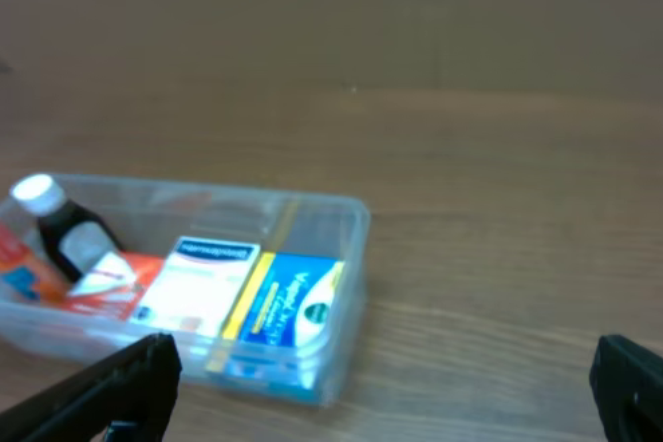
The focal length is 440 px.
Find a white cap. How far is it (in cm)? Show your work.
Pixel: (39, 194)
Endpoints: (24, 179), (55, 210)
Apparent span = √((55 − 24)² + (210 − 179)²) = 44 px
Physical span ≈ 3.6 cm
Distance from the camera = focal length × physical span / apparent span = 440 × 3.6 / 44 = 36.0 cm
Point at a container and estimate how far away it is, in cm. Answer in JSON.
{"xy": [300, 223], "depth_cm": 36.2}
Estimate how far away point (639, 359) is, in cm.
7.9
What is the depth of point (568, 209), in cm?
44.0
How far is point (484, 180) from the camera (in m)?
0.486
